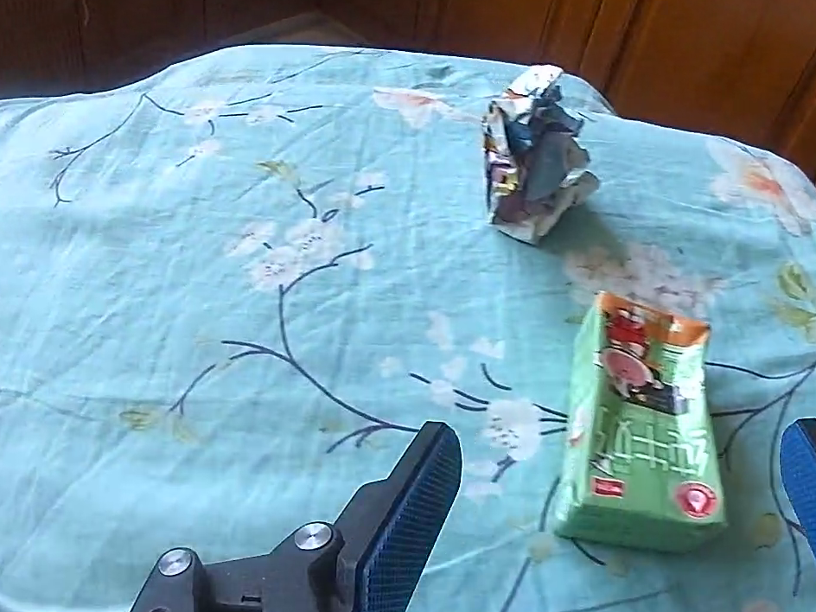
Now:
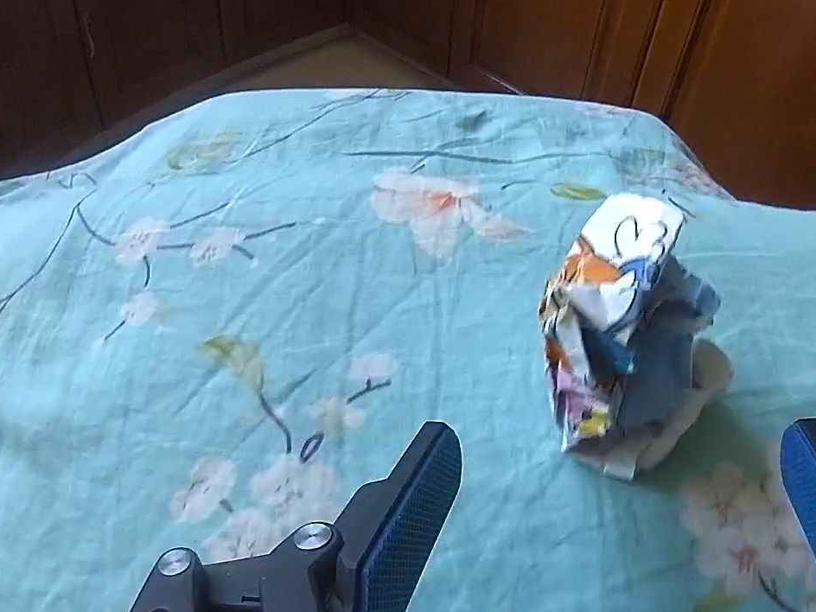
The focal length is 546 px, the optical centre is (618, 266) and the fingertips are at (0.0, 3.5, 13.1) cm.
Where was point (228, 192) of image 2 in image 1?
[269, 89]
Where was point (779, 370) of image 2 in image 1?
[641, 207]
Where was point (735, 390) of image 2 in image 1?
[606, 211]
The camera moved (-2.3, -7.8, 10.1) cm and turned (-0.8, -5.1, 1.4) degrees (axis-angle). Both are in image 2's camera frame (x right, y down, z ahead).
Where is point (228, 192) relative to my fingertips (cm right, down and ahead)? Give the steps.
Match in image 1: (269, 89)
Lens distortion: too large to triangulate
Estimated depth ≈ 18.9 cm
Right of the camera ≈ -16.7 cm
Down from the camera ≈ -3.2 cm
From the fingertips = (right, down, depth) - fingertips = (-16.7, -3.2, 18.9) - (0.0, 3.5, 13.1) = (-16.7, -6.7, 5.8) cm
Between the fingers? no
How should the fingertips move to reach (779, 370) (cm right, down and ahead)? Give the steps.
Match in image 1: (641, 207)
Lens distortion: small
Without the rotation = (641, 207) rotated by (0.8, 5.1, -1.4) degrees = (689, 198)
Shift in y = 198 - 370 = -172 px
Pixels from centre = 198 - 266 = -68 px
Depth = (focal length · move down - pixels from centre · move ahead) / shift = (546 · (-7.8) - (-68) · 10.1) / (-172) = (-4258.8 - (-686.8)) / (-172) = -3572 / (-172) = 20.8 cm
Right of the camera ≈ 6.4 cm
Down from the camera ≈ 4.1 cm
From the fingertips = (right, down, depth) - fingertips = (6.4, 4.1, 20.8) - (0.0, 3.5, 13.1) = (6.4, 0.6, 7.7) cm
Between the fingers? no
